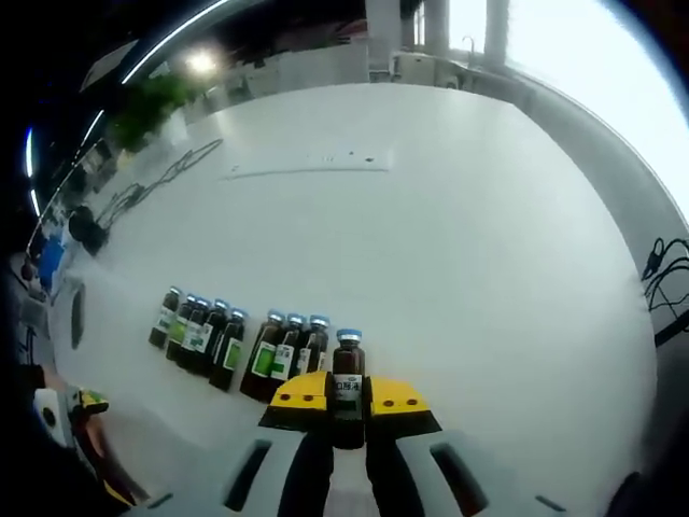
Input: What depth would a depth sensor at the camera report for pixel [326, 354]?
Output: 15.5 cm
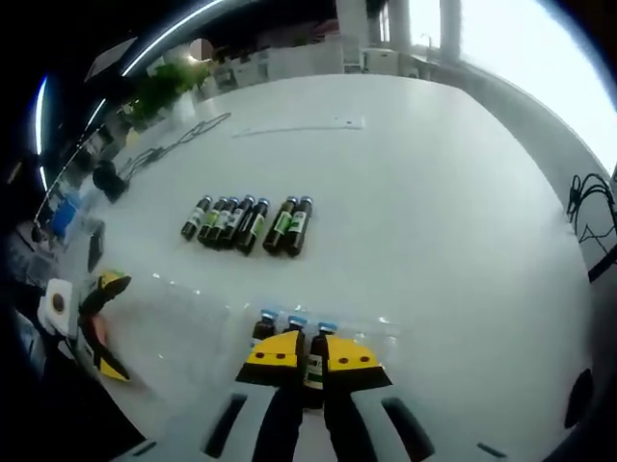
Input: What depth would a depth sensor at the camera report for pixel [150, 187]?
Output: 35.1 cm
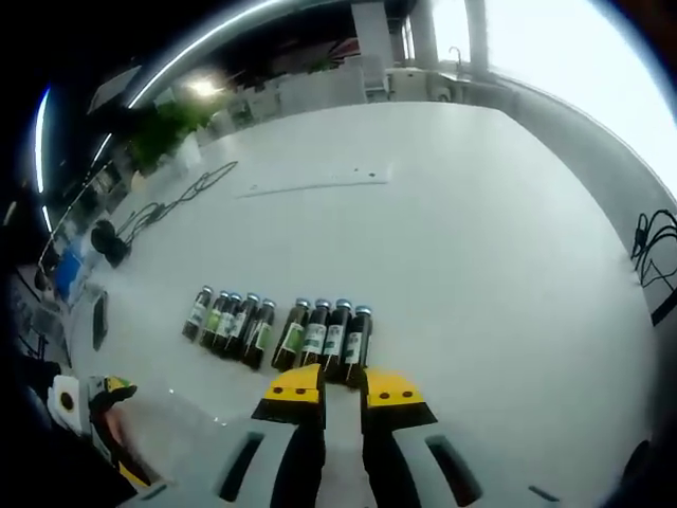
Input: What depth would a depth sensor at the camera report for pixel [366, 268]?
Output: 22.7 cm
